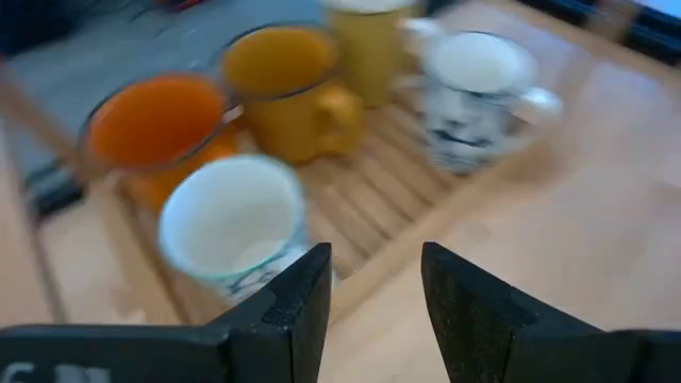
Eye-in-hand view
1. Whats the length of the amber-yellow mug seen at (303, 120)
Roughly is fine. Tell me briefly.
around 5 inches
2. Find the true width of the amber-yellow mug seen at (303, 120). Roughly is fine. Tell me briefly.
About 3 inches across.
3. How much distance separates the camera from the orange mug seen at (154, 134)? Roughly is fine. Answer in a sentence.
Its depth is about 12 inches.
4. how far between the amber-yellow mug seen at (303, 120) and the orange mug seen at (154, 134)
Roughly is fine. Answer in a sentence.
I get 5 inches.
